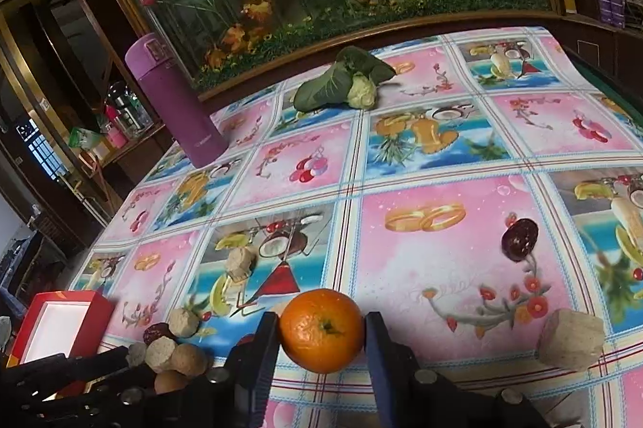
> Between the orange at x=322, y=337 and the dark plum at x=519, y=239, which is at greater depth? Answer in JSON.
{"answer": "dark plum"}
> What's the actual width across the orange at x=322, y=337? I need it in cm. Answer in JSON.
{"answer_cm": 3.3}
